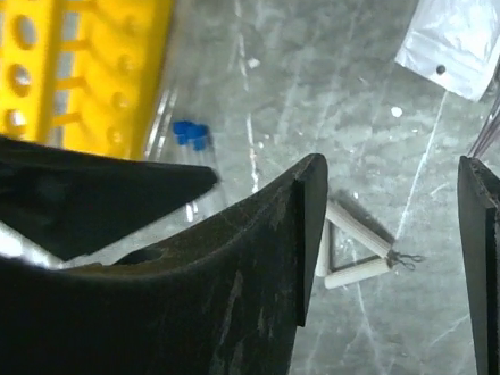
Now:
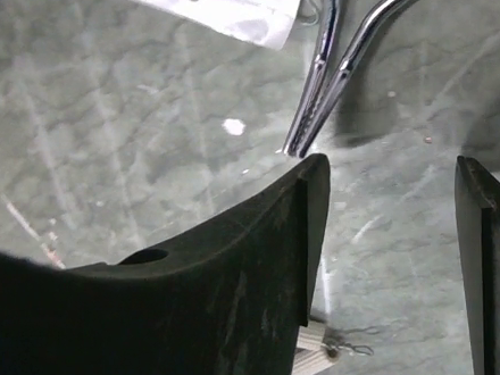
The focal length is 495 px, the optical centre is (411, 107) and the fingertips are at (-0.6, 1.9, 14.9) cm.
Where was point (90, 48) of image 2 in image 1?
[345, 53]
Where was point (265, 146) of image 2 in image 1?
[406, 125]
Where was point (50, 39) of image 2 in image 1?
[328, 43]
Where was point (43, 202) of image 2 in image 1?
[269, 124]
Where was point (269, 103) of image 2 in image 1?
[420, 105]
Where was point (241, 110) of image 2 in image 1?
[404, 104]
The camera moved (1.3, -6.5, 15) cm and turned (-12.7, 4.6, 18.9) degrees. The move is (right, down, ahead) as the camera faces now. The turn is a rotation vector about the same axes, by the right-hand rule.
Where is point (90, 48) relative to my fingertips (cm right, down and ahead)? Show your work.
In image 1: (345, 53)
Lens distortion: small
Corrected for the turn = (345, 53) rotated by (12.7, -4.6, -18.9) degrees = (267, -29)
Parallax in x = 267 − 90 = 177 px
Pixels from centre = 267 − 411 = -144 px
Depth = (focal length × move right − pixels from centre × move ahead) ÷ parallax = (495 × 1.3 − (-144) × 15) ÷ 177 = (643.5 − (-2160)) ÷ 177 = 2803.5 ÷ 177 = 15.8 cm
Right of the camera ≈ -10.4 cm
Down from the camera ≈ -1.9 cm
From the fingertips = (right, down, depth) − fingertips = (-10.4, -1.9, 15.8) − (-0.6, 1.9, 14.9) = (-9.8, -3.8, 0.9) cm
Between the fingers? no
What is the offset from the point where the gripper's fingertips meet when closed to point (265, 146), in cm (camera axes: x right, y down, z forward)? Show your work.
In image 1: (406, 125)
Lens distortion: small
Corrected for the turn = (406, 125) rotated by (12.7, -4.6, -18.9) degrees = (354, 23)
Parallax in y = 23 − 146 = -123 px
Pixels from centre = 23 − 107 = -84 px
Depth = (focal length × move down − pixels from centre × move ahead) ÷ parallax = (495 × (-6.5) − (-84) × 15) ÷ (-123) = (-3217.5 − (-1260)) ÷ (-123) = -1957.5 ÷ (-123) = 15.9 cm
Right of the camera = (x − centre x) × depth ÷ focal length = (265 − 411) × 15.9 ÷ 495 = -4.7 cm
Down from the camera = (y − centre y) × depth ÷ focal length = (146 − 107) × 15.9 ÷ 495 = 1.3 cm
From the fingertips = (right, down, depth) − fingertips = (-4.7, 1.3, 15.9) − (-0.6, 1.9, 14.9) = (-4.1, -0.6, 1.0) cm
Between the fingers? maybe
